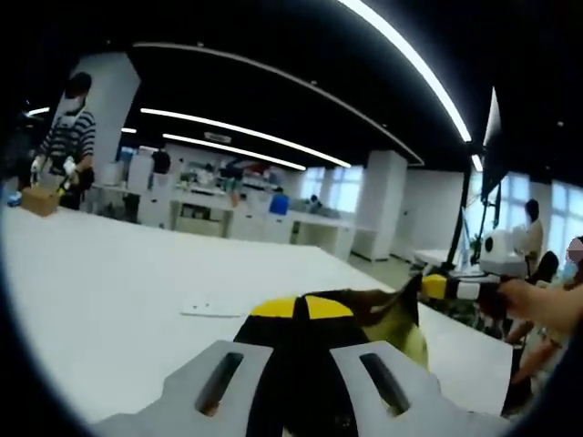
[request] I want to know how far pixel column 209, row 151 is from the camera.
[reply] ~520 cm
[request] I want to know how far pixel column 186, row 147 is from the camera.
[reply] ~486 cm
[request] I want to know how far pixel column 453, row 259 is from the camera.
[reply] ~63 cm
[request] I want to know how far pixel column 256, row 235 is from the camera.
[reply] ~236 cm
[request] I want to know how far pixel column 325, row 327 is from the camera.
[reply] ~8 cm
